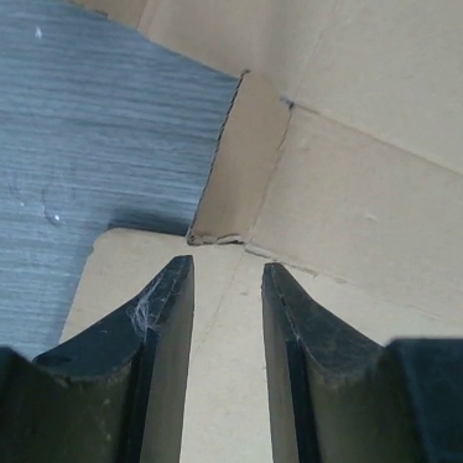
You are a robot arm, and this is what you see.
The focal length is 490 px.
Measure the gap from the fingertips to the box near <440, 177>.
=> ~10.8 centimeters.
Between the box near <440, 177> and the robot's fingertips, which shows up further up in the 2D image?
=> The box near <440, 177>.
